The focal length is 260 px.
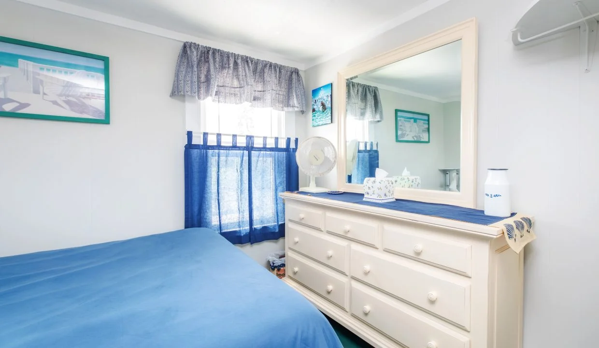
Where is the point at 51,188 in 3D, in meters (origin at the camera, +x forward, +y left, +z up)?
(1.88, 1.83, -0.11)

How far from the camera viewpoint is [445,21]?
1.83m

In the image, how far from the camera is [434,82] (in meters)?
1.89

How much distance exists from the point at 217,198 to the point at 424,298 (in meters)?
1.91

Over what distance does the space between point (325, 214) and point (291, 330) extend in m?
1.19

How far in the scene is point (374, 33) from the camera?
2.32m

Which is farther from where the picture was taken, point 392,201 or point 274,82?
point 274,82

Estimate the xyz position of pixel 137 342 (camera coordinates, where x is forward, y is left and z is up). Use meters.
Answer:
(0.82, 0.52, -0.54)

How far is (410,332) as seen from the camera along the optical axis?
58.7 inches

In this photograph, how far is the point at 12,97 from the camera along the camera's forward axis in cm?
176

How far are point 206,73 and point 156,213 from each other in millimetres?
1361

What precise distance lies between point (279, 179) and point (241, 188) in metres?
0.45

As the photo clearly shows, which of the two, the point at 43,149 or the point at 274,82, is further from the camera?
the point at 274,82

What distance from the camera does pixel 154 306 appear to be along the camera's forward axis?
3.35 feet

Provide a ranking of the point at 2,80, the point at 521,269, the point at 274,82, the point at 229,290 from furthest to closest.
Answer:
the point at 274,82 → the point at 2,80 → the point at 521,269 → the point at 229,290

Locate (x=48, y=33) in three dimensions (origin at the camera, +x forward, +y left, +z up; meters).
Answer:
(1.87, 1.84, 1.03)

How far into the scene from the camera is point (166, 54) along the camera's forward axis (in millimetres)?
2314

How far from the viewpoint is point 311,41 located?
2564mm

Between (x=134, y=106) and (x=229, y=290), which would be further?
(x=134, y=106)

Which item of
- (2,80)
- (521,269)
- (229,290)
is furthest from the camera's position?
(2,80)

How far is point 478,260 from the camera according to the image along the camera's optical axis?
1.21m

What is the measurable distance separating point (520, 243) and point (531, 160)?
55 cm

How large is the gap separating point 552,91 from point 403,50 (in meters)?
0.99
